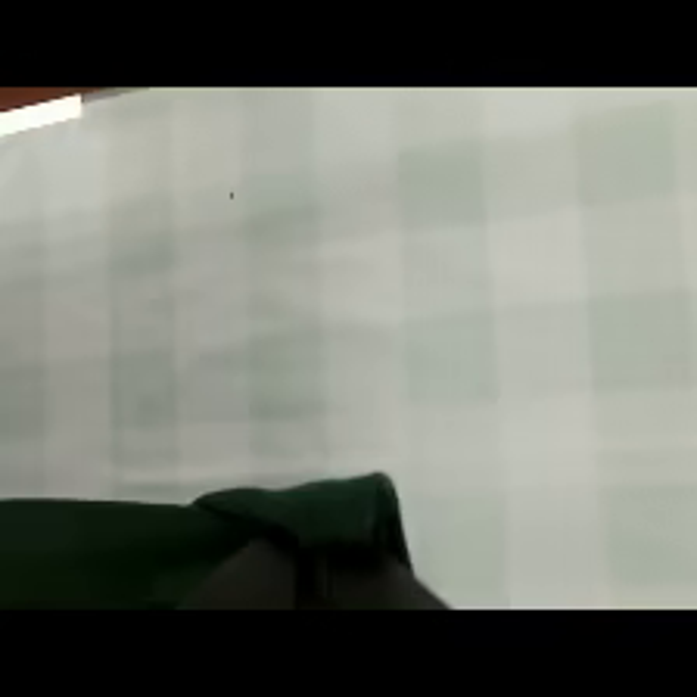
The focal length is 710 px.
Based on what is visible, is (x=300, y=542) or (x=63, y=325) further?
(x=63, y=325)

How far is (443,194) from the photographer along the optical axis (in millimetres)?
335

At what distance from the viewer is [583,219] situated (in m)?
0.315

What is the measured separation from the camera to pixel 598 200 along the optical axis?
0.314 metres

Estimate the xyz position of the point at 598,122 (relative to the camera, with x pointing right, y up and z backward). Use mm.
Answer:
(131, 117, -316)

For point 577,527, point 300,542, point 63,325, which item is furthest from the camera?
point 63,325

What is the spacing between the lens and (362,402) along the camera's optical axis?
1.112ft

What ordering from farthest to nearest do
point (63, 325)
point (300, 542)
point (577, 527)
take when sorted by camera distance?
1. point (63, 325)
2. point (577, 527)
3. point (300, 542)

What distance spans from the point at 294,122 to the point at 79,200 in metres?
0.127

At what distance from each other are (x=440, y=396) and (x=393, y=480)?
45mm

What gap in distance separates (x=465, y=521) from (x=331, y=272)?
133 millimetres

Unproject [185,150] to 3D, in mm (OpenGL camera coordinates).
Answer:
(-62, 124, -375)

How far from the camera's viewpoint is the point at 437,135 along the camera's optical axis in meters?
0.337

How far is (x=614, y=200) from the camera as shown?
312 millimetres

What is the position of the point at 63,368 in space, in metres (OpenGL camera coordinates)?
(-0.130, 0.010, -0.390)

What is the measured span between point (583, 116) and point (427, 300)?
105 millimetres

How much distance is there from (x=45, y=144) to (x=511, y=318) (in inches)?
10.77

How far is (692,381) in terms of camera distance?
0.298 meters

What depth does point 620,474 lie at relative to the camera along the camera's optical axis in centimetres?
30.3

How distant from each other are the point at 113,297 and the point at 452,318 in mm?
180

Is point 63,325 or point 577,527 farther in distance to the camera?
point 63,325

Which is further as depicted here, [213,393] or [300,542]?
[213,393]

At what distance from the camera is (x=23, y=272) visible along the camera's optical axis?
1.318 feet
